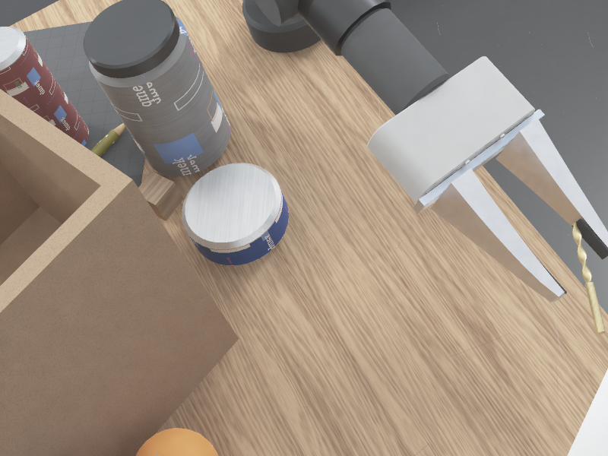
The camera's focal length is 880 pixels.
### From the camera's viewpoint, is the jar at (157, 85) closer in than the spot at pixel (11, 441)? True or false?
false

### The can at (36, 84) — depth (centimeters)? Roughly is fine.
76 cm

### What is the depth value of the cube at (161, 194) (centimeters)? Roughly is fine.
75 cm

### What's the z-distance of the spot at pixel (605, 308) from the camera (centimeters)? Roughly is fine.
141 cm

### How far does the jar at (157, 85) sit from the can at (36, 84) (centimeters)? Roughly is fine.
13 cm

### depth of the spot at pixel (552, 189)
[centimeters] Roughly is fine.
58 cm

